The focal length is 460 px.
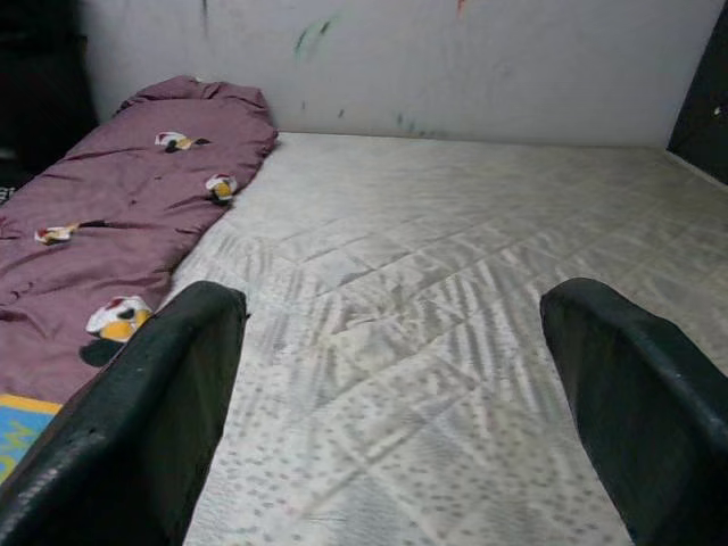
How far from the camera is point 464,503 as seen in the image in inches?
17.05

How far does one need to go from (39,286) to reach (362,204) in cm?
58.3

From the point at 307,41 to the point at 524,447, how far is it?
119.5 centimetres

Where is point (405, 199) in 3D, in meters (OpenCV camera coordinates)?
(0.090, -0.148, 1.008)

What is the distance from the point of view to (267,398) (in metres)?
0.531

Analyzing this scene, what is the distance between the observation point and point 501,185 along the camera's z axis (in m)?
1.100

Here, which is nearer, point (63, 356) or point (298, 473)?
point (298, 473)

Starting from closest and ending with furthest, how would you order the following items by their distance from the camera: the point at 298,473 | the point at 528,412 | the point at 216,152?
the point at 298,473
the point at 528,412
the point at 216,152

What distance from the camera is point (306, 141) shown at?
4.357ft

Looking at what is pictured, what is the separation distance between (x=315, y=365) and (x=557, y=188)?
2.626 feet

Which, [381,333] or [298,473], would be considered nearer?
[298,473]

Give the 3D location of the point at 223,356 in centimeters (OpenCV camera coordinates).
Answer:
(-2.7, 1.7, 9.0)

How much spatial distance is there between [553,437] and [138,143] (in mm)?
1092

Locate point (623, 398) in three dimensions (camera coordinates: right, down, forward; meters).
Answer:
(0.042, 0.021, 0.075)

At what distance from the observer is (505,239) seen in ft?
2.867

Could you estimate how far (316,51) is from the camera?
130.5cm

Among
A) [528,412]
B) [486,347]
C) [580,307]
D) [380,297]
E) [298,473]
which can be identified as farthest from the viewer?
[380,297]

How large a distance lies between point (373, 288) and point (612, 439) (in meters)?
0.645

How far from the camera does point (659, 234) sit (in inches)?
36.20

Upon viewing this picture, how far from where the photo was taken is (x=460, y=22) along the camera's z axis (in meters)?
1.252

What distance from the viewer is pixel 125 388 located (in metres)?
0.061

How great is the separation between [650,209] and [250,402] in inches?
37.25

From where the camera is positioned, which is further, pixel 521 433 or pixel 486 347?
pixel 486 347
